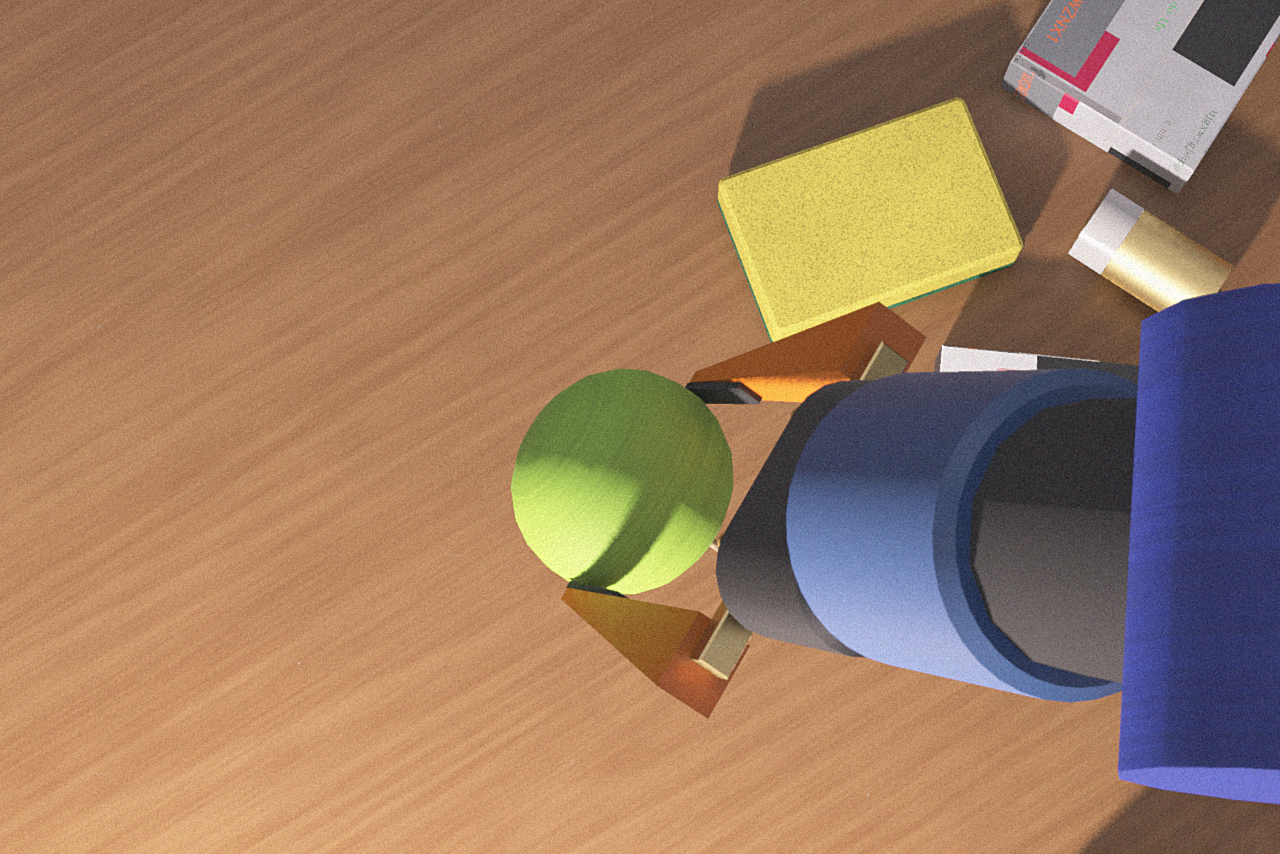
So is the surface at (911,164) further from the camera than 0.5m, would you say? Yes
Given the sponge at pixel (869,219) and the surface at (1209,578), return the one farther from the camera. The sponge at pixel (869,219).
Compute the depth of the surface at (373,773) in camera coordinates. [m] 0.930m.
For this image, is the battery at pixel (1147,255) less than 0.5m away from the camera? No
Is the surface at (247,293) at less than 2m from the camera? Yes
Compute the norm of the vector from the sponge at pixel (869,219) to the battery at pixel (1147,255). [m] Approximately 0.117m.
